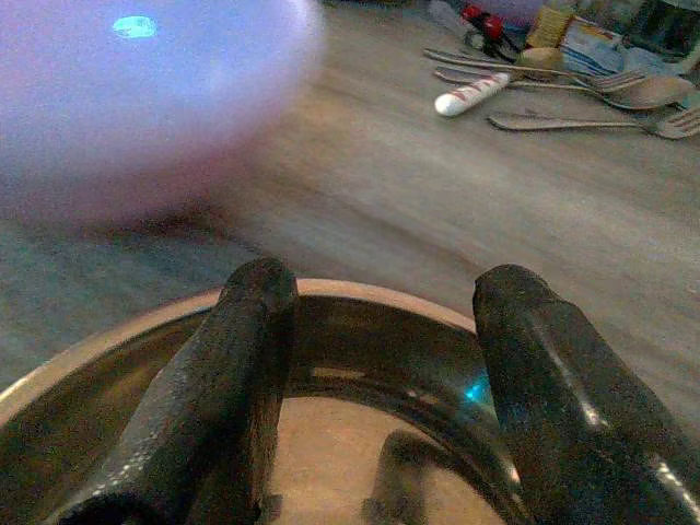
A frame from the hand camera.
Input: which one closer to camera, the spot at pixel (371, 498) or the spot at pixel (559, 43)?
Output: spot at pixel (371, 498)
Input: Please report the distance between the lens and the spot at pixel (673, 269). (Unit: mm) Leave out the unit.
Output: 186
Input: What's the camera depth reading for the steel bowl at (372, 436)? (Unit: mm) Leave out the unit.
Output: 113
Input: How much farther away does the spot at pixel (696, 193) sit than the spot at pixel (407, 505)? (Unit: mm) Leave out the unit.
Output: 138
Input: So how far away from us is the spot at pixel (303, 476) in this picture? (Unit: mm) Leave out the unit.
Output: 102
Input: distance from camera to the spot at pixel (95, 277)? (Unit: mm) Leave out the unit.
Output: 131
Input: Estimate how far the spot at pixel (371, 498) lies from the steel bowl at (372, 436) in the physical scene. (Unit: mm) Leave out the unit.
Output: 15
